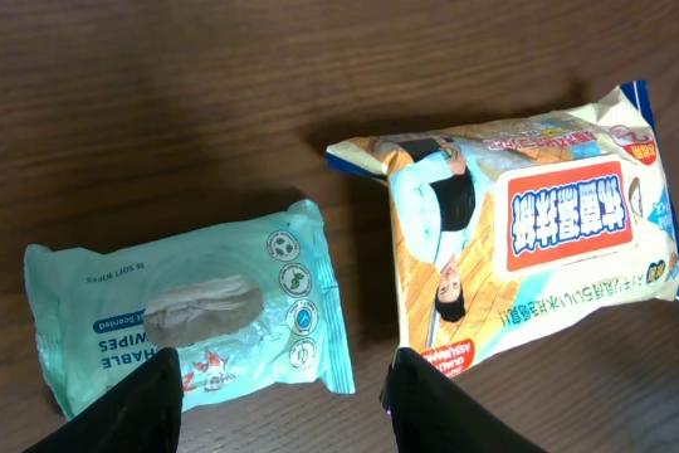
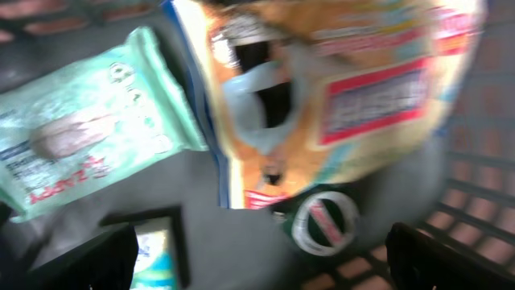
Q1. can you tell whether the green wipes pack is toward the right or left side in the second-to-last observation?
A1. left

